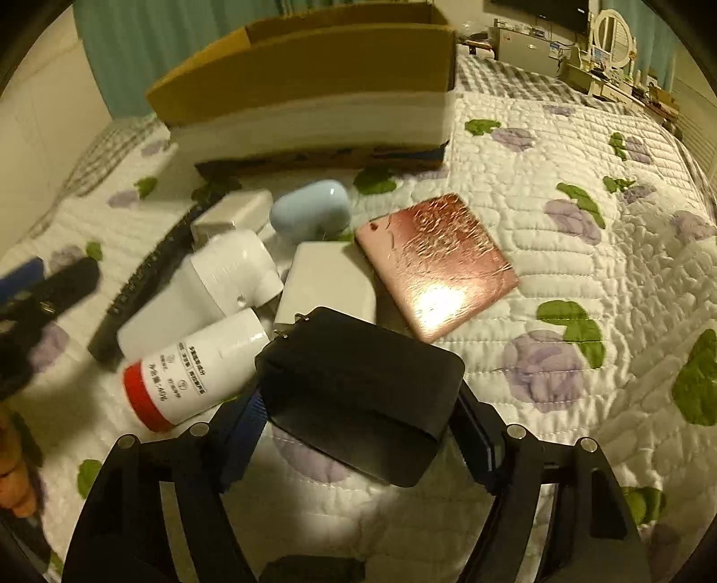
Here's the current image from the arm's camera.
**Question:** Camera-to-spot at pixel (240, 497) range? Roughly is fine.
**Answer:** roughly 9 cm

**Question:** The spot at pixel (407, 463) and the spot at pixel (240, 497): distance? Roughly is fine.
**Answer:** roughly 8 cm

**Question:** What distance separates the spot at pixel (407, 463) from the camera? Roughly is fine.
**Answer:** roughly 8 cm

